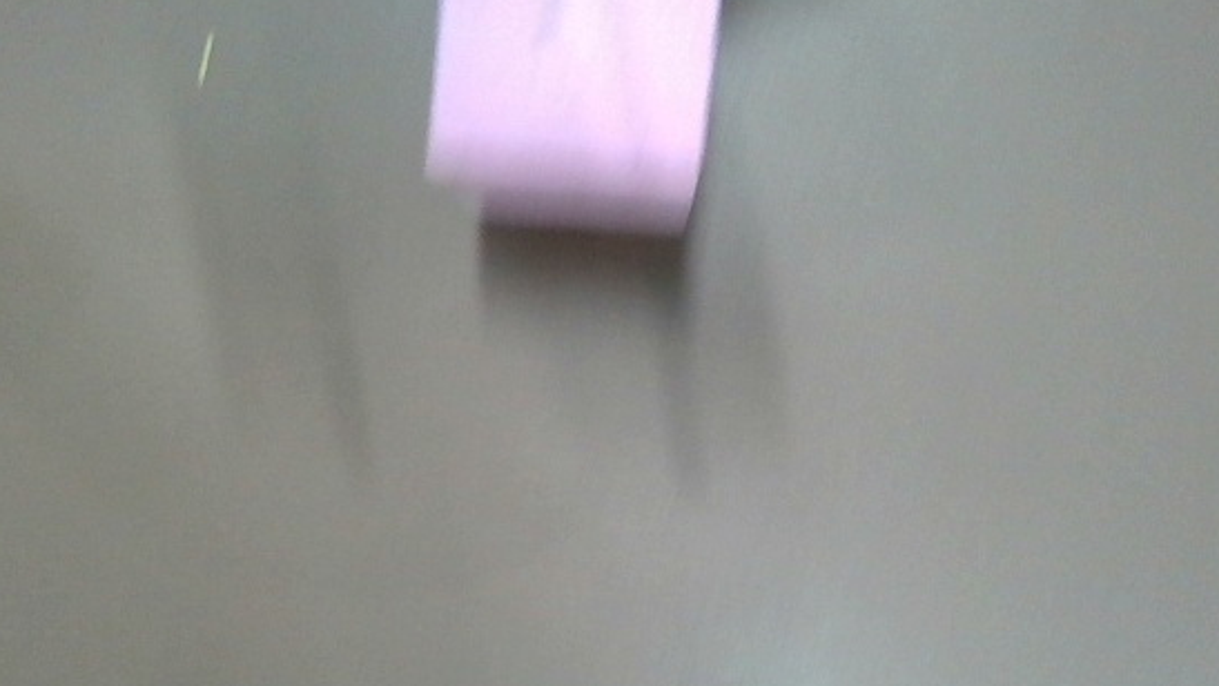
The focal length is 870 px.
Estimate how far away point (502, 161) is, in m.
0.196
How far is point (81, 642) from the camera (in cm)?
26.7
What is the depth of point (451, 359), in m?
0.252
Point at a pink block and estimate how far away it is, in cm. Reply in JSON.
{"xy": [578, 41], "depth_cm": 18.7}
